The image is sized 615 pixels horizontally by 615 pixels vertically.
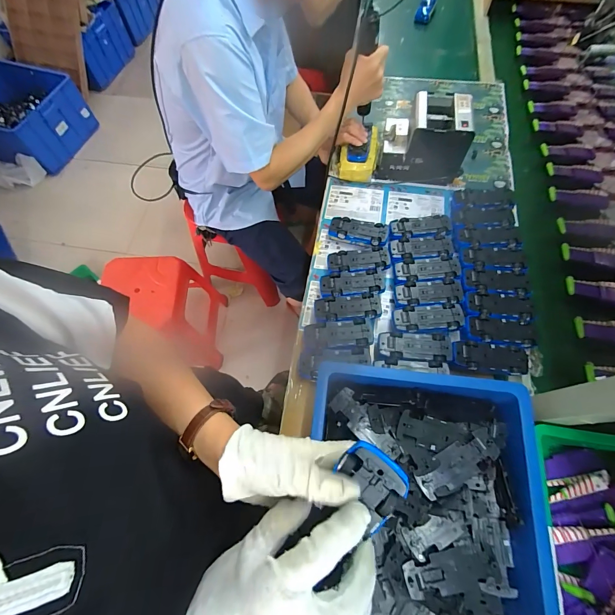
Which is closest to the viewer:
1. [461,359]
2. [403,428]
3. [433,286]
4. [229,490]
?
[229,490]

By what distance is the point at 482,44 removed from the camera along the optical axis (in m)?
1.033

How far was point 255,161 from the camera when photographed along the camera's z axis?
2.340 feet

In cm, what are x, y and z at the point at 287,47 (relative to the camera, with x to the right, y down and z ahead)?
(-5.4, -69.1, 83.4)

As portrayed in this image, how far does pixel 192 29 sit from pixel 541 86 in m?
0.935

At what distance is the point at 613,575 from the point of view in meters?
0.431

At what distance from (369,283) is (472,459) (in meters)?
0.344

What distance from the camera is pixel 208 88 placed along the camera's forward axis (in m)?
0.611

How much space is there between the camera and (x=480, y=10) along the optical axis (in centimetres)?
108.4

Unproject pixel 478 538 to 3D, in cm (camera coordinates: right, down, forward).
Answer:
(24.5, 33.0, 44.9)

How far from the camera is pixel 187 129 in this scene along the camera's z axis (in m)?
0.766

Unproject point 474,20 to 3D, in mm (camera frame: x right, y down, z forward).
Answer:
(575, -990, 1081)

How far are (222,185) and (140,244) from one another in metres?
1.469

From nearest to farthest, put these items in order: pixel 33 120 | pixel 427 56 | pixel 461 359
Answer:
pixel 461 359
pixel 427 56
pixel 33 120

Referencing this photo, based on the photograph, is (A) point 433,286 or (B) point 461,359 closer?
(B) point 461,359

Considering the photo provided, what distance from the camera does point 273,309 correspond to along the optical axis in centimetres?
149.5

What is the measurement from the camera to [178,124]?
0.768m

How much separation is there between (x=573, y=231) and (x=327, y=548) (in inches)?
31.76

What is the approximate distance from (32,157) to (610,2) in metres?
2.464

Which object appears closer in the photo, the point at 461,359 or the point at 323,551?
the point at 323,551

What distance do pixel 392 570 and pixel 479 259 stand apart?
0.565m

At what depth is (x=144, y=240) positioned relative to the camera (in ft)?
6.807

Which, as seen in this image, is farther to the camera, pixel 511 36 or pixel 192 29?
pixel 511 36
